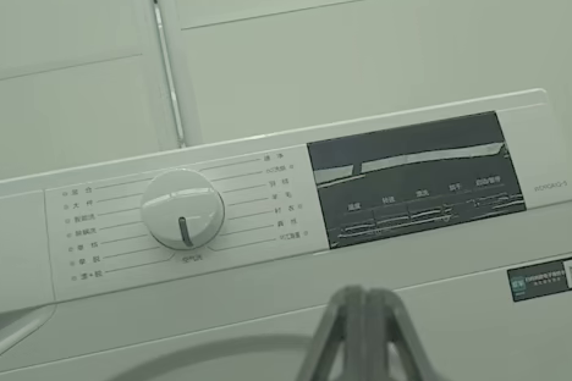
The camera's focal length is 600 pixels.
Input: teleop here, will the dial fit between the pads at 3 centimetres open? Return JSON.
Output: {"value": false}
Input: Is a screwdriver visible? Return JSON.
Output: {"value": false}
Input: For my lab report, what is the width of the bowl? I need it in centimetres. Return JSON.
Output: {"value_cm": null}
